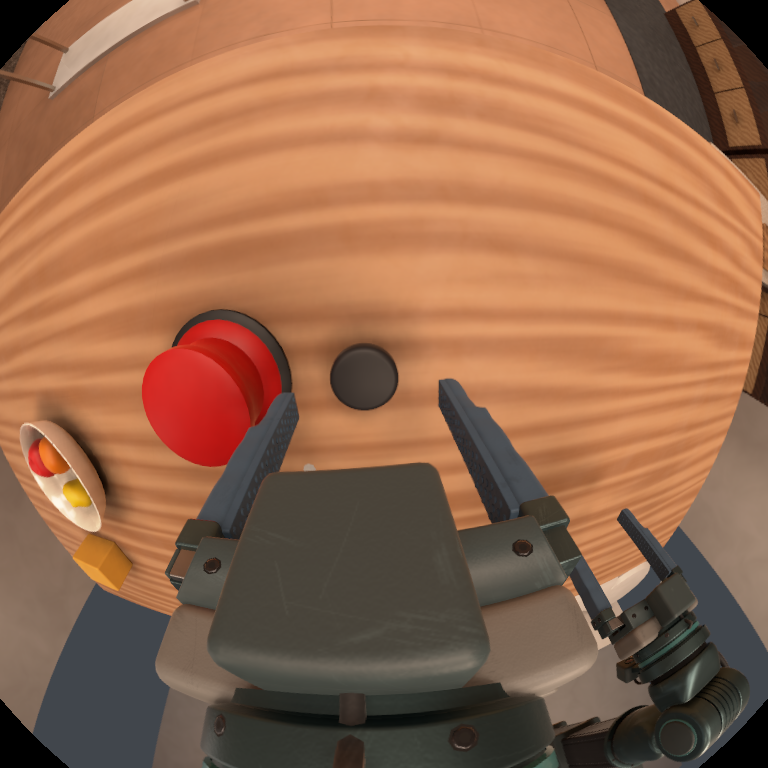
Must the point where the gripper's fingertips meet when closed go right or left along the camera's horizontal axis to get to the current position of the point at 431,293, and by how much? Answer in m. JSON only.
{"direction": "right", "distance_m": 0.042}

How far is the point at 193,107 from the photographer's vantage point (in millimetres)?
124

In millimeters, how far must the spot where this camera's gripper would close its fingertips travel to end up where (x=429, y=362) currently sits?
70

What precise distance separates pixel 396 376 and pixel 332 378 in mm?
40

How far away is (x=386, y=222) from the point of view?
17.7 centimetres

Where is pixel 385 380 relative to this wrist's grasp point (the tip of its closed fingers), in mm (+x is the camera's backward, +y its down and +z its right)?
(-18, -11, 10)

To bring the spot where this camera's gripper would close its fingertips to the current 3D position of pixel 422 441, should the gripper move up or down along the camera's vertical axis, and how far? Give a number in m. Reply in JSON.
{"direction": "down", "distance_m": 0.039}

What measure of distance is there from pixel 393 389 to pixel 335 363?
0.040m

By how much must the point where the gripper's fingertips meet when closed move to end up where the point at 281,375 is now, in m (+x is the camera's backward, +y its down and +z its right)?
(-0.039, -0.015, -0.064)

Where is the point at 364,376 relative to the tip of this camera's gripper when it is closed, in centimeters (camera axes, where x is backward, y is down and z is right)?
(-1.6, -1.3, -0.3)

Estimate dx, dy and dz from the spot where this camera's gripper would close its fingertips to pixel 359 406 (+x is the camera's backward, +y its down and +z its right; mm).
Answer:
(-24, 6, -6)

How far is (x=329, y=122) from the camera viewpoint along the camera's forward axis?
145 mm

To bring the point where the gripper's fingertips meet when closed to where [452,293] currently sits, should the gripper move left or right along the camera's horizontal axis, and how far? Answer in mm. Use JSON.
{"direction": "right", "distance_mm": 57}

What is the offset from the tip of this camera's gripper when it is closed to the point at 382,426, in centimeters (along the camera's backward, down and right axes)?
(-6.8, 2.5, 0.8)

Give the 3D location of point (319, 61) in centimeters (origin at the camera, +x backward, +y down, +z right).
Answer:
(-12.1, -23.3, -4.7)

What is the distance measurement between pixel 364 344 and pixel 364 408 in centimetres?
4.1

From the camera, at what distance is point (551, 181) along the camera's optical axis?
0.541ft

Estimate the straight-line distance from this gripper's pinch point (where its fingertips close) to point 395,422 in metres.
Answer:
0.073

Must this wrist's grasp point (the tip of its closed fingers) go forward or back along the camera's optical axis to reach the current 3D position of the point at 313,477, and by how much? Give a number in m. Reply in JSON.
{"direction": "back", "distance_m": 0.121}

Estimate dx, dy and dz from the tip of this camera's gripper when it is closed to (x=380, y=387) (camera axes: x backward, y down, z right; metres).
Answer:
(-0.020, -0.006, 0.007)
